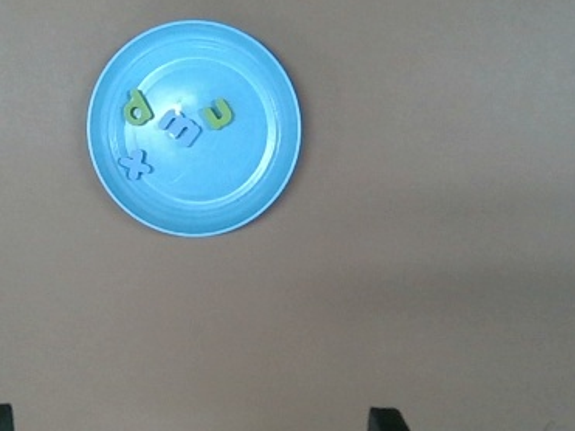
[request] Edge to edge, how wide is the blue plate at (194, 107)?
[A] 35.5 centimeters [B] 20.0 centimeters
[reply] B
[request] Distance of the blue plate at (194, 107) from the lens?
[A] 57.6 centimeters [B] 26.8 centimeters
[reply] A
